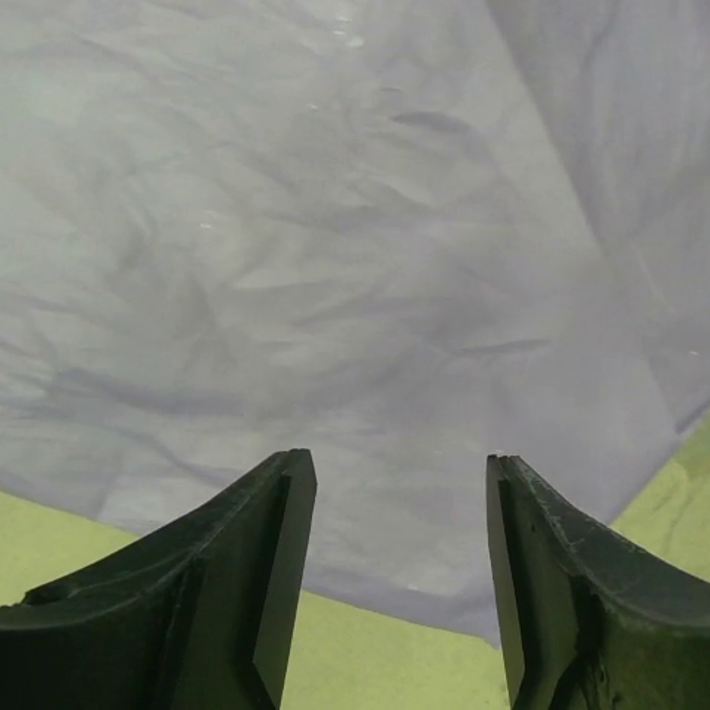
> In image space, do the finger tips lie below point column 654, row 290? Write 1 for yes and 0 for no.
1
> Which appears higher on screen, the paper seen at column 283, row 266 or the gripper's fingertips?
the paper seen at column 283, row 266
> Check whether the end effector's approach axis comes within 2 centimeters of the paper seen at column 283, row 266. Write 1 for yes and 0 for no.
0
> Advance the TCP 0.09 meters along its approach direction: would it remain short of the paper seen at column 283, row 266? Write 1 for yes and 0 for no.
0
